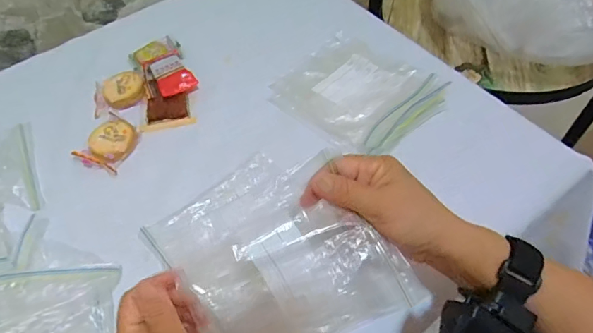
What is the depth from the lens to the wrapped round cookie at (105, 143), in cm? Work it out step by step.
Edges: (124, 119), (88, 166)
Physical size parallel to the image plane ~ 6.8 cm
Apparent size = sqrt((124 - 88)**2 + (166 - 119)**2) = 59 px
Focal length ~ 430 px
Depth = focal length * physical size / apparent size = 430 * 6.8 / 59 = 49.6 cm
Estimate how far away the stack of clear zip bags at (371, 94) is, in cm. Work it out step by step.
Edges: (270, 100), (450, 81)
Physical size parallel to the image plane ~ 21.5 cm
Apparent size = sqrt((450 - 270)**2 + (100 - 81)**2) = 181 px
Depth = focal length * physical size / apparent size = 430 * 21.5 / 181 = 51.1 cm
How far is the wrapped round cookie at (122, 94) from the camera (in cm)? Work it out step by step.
Edges: (93, 98), (145, 82)
Physical size parallel to the image plane ~ 6.7 cm
Apparent size = sqrt((145 - 93)**2 + (98 - 82)**2) = 54 px
Depth = focal length * physical size / apparent size = 430 * 6.7 / 54 = 53.4 cm
